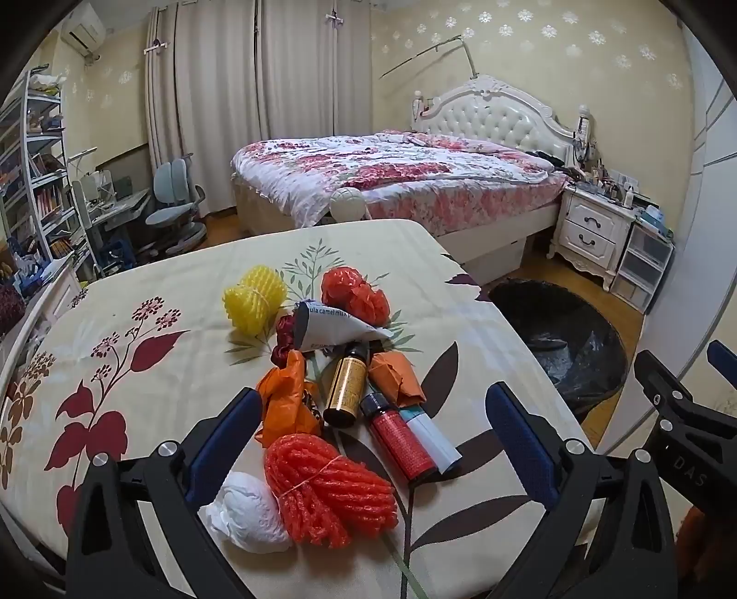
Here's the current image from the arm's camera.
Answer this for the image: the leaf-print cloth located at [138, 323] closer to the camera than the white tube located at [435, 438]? no
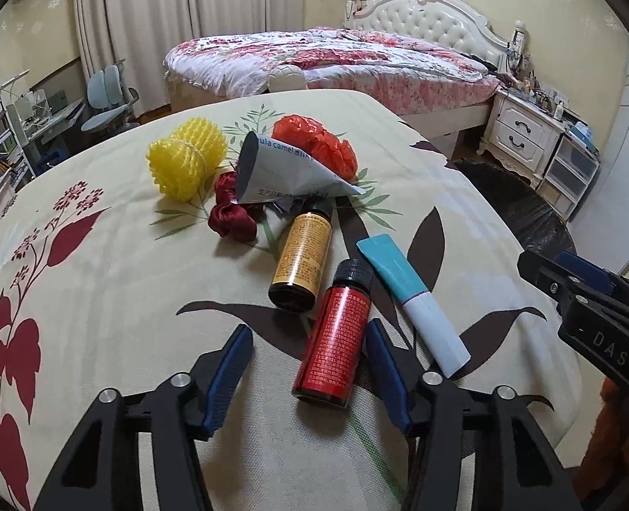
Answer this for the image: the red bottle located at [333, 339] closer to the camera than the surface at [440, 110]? yes
